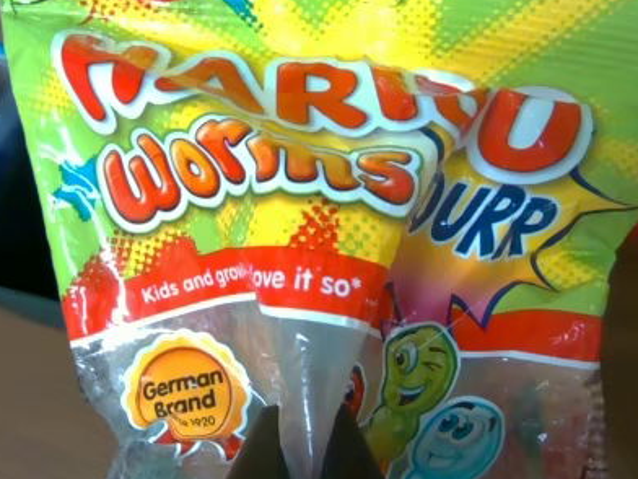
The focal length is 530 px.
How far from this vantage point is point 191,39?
0.104 metres

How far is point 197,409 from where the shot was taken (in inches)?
3.70

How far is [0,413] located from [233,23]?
0.321 metres

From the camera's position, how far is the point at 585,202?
10.6cm

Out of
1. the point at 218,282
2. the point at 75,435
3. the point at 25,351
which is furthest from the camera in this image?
the point at 25,351

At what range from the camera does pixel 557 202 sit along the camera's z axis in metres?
0.105

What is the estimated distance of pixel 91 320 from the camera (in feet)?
0.327

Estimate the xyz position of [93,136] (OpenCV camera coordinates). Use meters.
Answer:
(-0.043, -0.020, 0.099)

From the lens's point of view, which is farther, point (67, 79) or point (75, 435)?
point (75, 435)

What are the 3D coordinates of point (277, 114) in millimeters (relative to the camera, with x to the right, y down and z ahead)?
(-8, -24, 101)

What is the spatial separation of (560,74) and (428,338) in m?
0.056

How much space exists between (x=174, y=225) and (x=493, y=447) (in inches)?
2.84

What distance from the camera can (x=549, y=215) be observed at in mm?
105

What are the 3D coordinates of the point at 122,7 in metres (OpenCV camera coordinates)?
(-0.038, -0.045, 0.102)

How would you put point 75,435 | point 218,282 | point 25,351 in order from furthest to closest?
point 25,351
point 75,435
point 218,282

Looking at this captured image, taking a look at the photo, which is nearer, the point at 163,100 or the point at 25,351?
the point at 163,100

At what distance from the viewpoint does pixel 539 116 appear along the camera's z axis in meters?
0.103

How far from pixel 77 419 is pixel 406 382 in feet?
0.897

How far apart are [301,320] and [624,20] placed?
0.081 meters

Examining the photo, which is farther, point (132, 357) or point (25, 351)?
point (25, 351)

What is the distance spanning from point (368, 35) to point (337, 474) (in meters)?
0.079

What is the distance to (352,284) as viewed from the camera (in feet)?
0.279

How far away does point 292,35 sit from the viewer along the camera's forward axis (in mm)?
104
